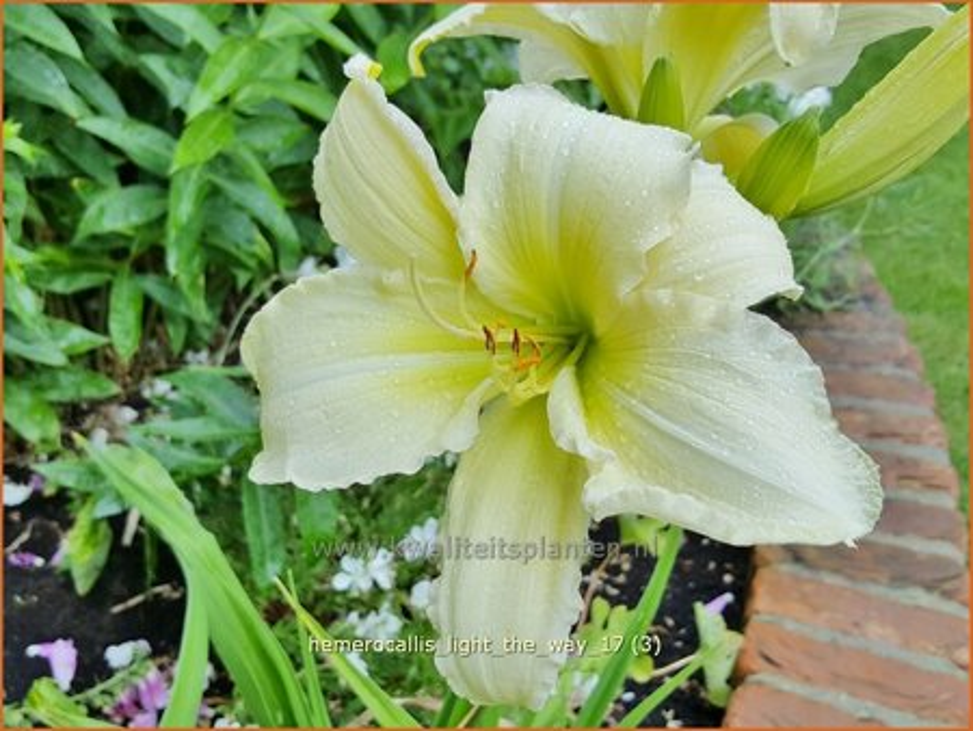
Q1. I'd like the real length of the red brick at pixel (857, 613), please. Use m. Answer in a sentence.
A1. I'd say 0.19 metres.

